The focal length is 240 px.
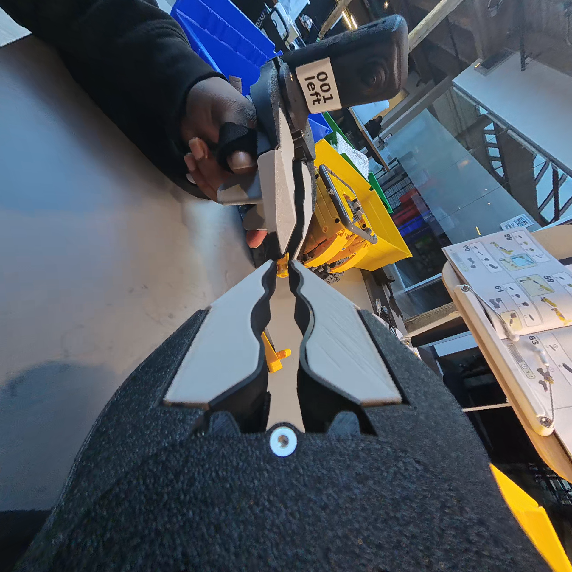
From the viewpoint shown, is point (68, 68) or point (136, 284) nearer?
point (136, 284)

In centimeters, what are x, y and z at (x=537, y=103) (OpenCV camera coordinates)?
(386.2, -279.3, 367.9)

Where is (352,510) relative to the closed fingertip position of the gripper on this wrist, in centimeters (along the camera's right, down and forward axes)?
(1.2, 5.4, -11.0)

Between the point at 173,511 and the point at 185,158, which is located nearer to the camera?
the point at 173,511

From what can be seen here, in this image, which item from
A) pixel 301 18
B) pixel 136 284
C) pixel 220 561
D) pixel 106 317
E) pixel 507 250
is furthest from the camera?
pixel 301 18

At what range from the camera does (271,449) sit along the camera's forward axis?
51 millimetres

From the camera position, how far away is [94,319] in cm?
15.0

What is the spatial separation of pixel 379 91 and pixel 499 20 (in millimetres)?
6908

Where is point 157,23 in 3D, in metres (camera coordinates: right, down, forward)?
(-0.106, -0.216, 0.197)

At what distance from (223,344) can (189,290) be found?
14.5 centimetres

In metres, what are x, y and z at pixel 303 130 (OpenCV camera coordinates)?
(0.014, -0.125, 0.193)

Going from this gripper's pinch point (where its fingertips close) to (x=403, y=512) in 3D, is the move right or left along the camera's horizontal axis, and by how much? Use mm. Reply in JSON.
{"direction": "right", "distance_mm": 21}

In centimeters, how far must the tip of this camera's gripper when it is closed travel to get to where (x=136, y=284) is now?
11.5

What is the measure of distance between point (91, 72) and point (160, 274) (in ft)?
0.664

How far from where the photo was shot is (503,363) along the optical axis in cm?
33.1

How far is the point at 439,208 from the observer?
4.276 meters

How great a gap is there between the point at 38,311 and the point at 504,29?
7262 millimetres

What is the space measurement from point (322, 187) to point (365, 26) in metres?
0.127

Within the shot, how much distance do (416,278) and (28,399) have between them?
203.49 inches

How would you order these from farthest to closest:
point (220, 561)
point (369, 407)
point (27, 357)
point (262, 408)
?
point (262, 408), point (27, 357), point (369, 407), point (220, 561)

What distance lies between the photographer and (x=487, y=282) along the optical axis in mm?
385

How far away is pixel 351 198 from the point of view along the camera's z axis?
30.5cm

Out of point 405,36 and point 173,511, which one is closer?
point 173,511

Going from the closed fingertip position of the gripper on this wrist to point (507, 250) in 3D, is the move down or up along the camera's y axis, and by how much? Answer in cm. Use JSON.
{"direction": "up", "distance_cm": 4.7}

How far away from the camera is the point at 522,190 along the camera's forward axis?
11.627ft

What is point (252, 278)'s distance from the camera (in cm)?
11.4

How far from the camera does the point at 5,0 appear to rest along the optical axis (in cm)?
18.9
